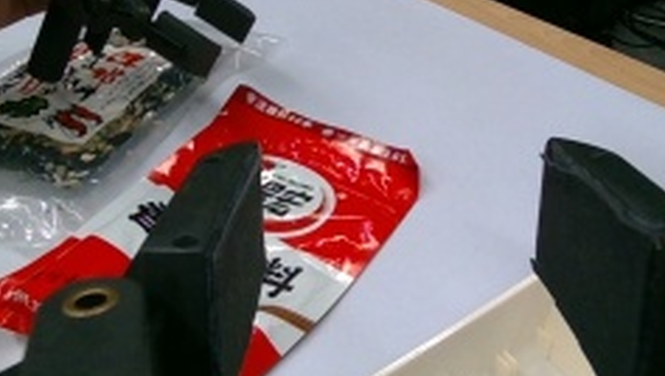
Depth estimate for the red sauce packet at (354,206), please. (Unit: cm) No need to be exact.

36 centimeters.

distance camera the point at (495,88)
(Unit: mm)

447 millimeters.

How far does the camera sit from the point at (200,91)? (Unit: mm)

456 millimeters.

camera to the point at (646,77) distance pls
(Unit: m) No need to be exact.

0.47 meters.

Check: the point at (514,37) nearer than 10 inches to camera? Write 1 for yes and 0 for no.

0

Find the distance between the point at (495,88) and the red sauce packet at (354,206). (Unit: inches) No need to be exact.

6 inches.

